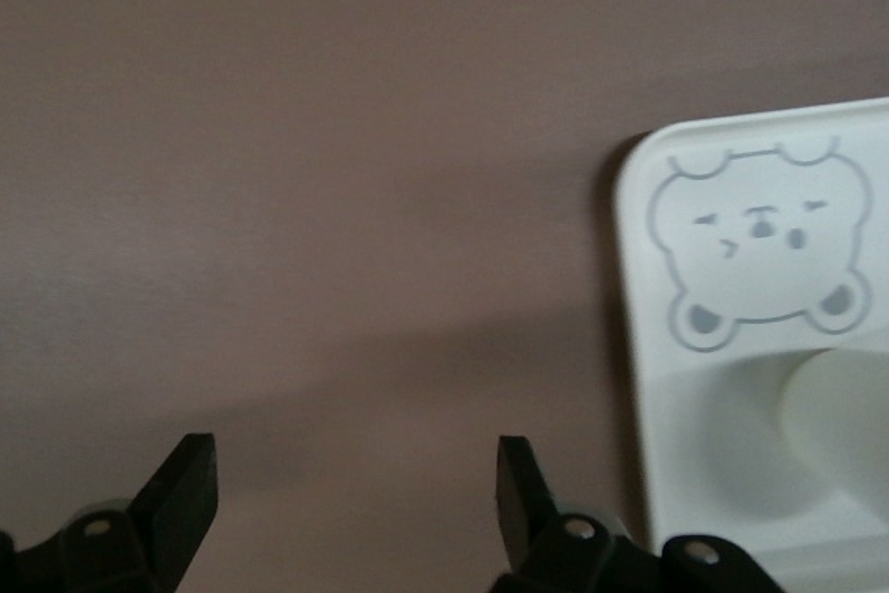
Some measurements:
Question: Is the cream bear-face tray at 755,215 leftward or rightward of the gripper?
Answer: Right.

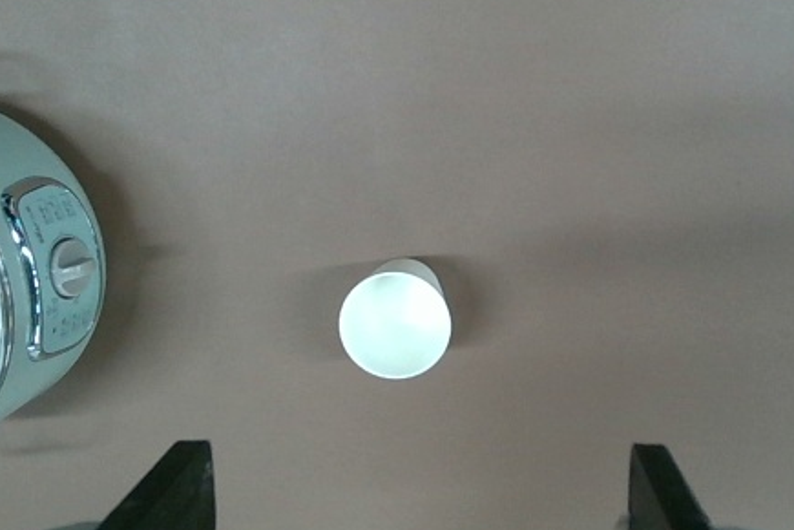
Question: Is the white cup at 393,317 leftward or rightward of the gripper?
Answer: Left.

